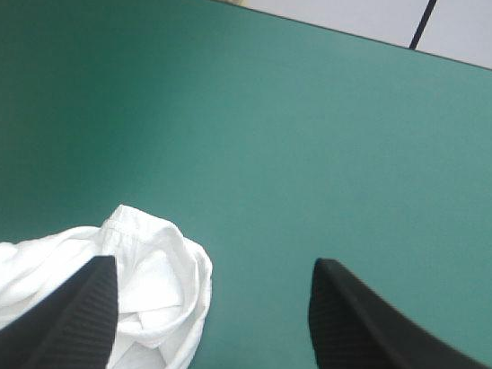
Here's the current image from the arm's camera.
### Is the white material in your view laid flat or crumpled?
crumpled

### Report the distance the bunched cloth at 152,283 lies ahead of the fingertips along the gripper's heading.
15 cm

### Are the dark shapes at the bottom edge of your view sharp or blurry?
blurry

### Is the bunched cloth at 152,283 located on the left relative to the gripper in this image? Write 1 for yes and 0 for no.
1

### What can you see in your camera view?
white cloth-like material, green surface, dark gripper fingers

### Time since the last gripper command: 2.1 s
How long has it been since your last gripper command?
2.1 s

